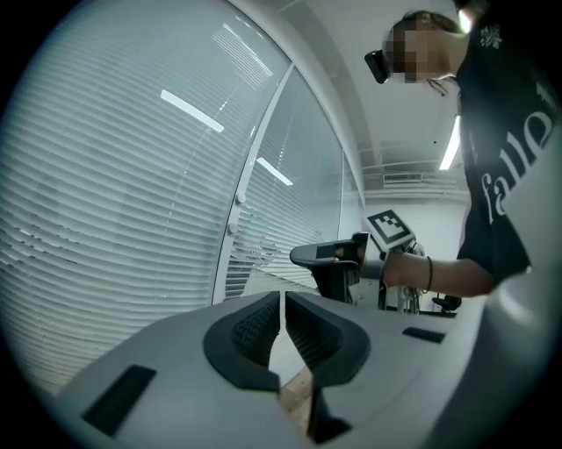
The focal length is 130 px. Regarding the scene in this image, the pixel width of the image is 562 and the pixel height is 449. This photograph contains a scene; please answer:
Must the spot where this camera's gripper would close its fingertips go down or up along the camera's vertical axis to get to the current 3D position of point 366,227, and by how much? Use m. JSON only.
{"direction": "up", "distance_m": 0.048}

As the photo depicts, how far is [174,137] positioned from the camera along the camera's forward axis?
271 millimetres

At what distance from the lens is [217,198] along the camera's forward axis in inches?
15.33

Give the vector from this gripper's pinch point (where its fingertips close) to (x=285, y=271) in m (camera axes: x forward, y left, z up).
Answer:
(0.527, -0.014, -0.183)

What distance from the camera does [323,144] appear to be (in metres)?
1.110

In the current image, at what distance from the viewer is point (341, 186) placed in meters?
1.442

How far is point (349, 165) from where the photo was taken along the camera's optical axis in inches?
74.92

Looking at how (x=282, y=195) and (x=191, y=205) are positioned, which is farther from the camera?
(x=282, y=195)

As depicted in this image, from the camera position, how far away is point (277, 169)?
2.009 ft

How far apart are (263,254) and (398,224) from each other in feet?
1.521

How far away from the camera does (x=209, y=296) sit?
35.0 cm

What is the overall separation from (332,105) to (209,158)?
6.805 feet

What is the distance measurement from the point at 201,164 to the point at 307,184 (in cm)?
64.3

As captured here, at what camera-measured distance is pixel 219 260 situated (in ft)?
1.255

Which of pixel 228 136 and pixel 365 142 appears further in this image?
pixel 365 142

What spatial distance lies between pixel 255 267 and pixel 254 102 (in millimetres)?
731

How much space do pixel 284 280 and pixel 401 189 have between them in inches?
153.73

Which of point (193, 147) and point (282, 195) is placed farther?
point (282, 195)

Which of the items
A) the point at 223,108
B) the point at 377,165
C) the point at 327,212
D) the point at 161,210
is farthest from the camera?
the point at 377,165

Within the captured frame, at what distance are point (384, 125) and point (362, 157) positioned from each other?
0.994 meters

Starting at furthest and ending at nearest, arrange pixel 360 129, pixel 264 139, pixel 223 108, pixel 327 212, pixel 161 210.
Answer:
pixel 360 129
pixel 327 212
pixel 264 139
pixel 223 108
pixel 161 210

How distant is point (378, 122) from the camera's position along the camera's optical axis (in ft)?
6.307

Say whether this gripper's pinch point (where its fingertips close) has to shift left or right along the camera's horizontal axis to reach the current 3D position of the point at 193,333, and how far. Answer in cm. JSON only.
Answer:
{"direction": "left", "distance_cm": 4.6}

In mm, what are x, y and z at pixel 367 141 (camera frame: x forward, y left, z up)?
(2435, -1973, 1900)

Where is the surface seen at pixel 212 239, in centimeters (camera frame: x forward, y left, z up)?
(37.4, 21.0, -4.8)

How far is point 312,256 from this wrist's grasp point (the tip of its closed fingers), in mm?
94

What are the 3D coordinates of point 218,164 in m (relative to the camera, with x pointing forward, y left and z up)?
(0.387, 0.206, 0.195)
